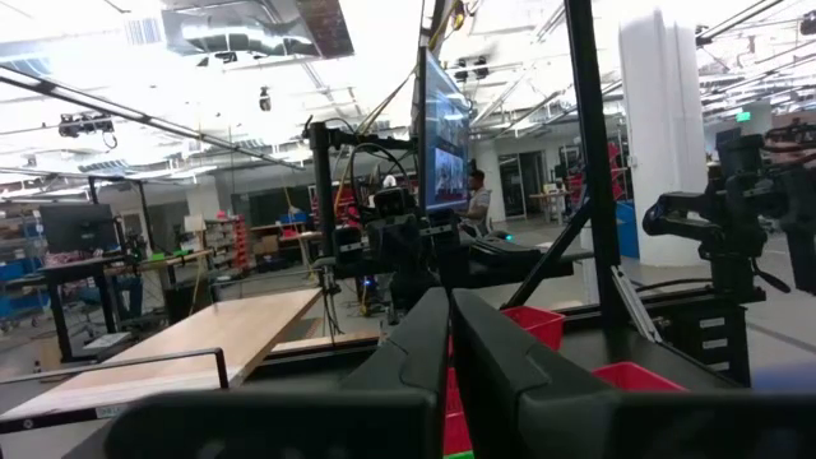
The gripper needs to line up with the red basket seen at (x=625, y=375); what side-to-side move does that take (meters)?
Around 0.231 m to the right.
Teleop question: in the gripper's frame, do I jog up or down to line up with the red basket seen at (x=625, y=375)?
Go down.
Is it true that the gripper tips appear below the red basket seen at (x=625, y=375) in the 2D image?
No.
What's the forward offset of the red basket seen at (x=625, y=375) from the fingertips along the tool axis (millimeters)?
285 mm or so.
